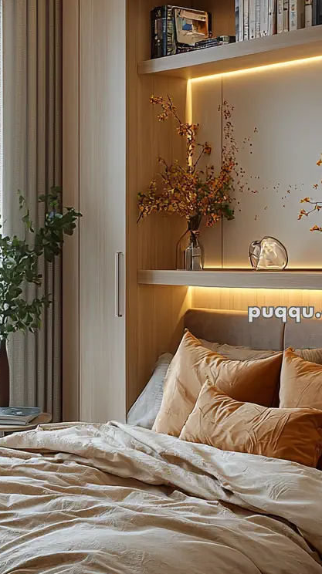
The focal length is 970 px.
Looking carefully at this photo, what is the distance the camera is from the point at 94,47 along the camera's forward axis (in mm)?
4755

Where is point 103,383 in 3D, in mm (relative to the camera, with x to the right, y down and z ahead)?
(-282, 469, 4710)

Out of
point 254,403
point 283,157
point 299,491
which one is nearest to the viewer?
point 299,491

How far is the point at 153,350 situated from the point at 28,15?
1.81 m

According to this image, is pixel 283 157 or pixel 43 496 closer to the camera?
pixel 43 496

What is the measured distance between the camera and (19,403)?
4876 mm

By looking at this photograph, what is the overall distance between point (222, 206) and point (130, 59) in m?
0.81

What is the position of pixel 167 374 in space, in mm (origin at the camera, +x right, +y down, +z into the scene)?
(30, 374, 4120)

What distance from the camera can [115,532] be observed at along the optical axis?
2.60m

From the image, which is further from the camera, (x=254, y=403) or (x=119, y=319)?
(x=119, y=319)

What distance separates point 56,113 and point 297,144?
1376mm

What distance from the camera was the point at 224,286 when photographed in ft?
14.0

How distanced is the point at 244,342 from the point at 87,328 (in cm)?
86

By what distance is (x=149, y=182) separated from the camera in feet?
15.1

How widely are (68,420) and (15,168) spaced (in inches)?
51.7

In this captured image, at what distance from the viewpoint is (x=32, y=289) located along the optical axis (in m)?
4.93

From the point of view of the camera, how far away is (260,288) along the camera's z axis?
14.5ft

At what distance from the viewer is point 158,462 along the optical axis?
322 cm

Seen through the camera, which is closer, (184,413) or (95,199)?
(184,413)

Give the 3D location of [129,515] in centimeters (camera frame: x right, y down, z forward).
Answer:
(-9, 65, 273)

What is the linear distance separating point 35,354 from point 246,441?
1.84 metres

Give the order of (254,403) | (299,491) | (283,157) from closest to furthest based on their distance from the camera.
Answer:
(299,491)
(254,403)
(283,157)

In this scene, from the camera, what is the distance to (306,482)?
296cm
